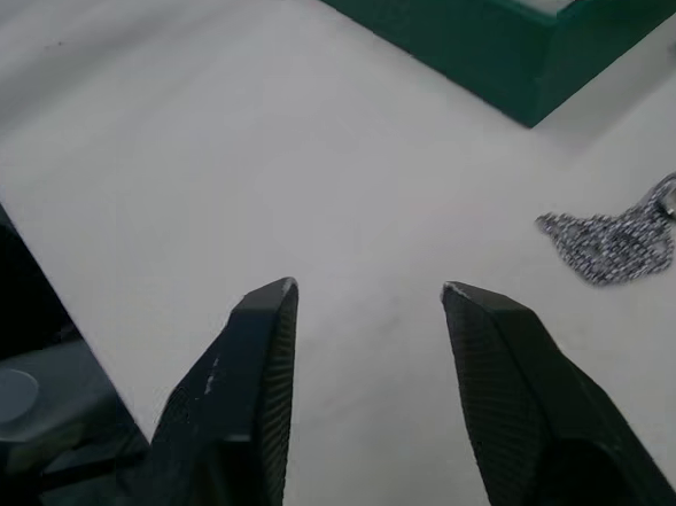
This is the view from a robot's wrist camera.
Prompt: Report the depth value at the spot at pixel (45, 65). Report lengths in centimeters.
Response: 32.4

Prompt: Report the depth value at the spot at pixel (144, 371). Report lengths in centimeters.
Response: 19.1

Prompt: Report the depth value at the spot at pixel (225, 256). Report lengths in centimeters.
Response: 20.8

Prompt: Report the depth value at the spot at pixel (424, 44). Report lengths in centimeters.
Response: 23.0

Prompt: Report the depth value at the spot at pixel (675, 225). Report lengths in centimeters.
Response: 16.5

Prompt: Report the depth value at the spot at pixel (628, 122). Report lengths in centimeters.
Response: 19.4

